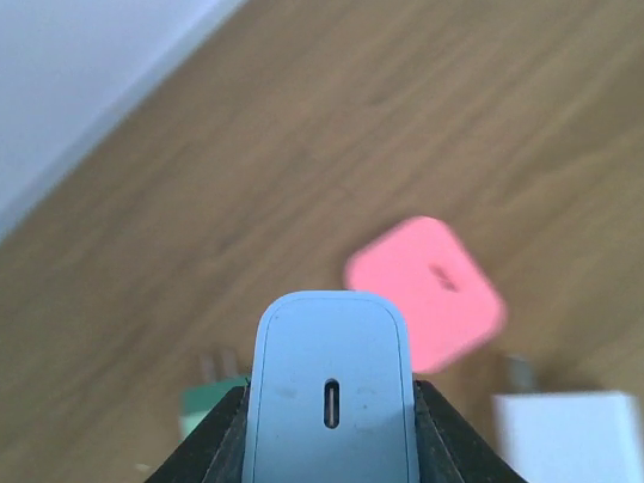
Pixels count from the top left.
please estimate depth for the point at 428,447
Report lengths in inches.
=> 3.0 in
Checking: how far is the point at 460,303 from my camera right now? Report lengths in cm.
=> 21.4 cm
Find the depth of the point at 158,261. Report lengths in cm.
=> 28.6 cm
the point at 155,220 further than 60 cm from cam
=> nope
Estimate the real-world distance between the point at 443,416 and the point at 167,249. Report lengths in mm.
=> 238 mm
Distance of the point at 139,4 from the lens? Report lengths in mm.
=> 292 mm
